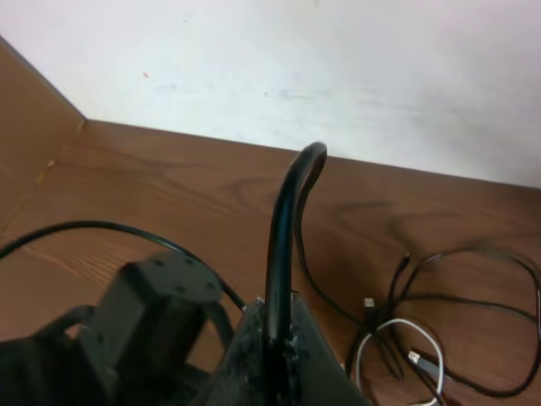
The straight-line distance between the surface at (132,187) and the surface at (236,318) is 38 centimetres.
The straight-line distance between the surface at (192,389) and the surface at (240,177) is 47 centimetres.
The straight-line distance between the surface at (201,287) and the surface at (388,61) is 34 centimetres.
The surface at (192,389) lies at roughly 26 centimetres from the camera.
The range from the camera to the surface at (236,318) is 56 centimetres.
The z-distance from the camera to the surface at (388,61) is 43 centimetres.
For the surface at (201,287) versus the surface at (23,215), closer to the camera is the surface at (201,287).
The surface at (240,177) has a depth from the camera of 69 centimetres.
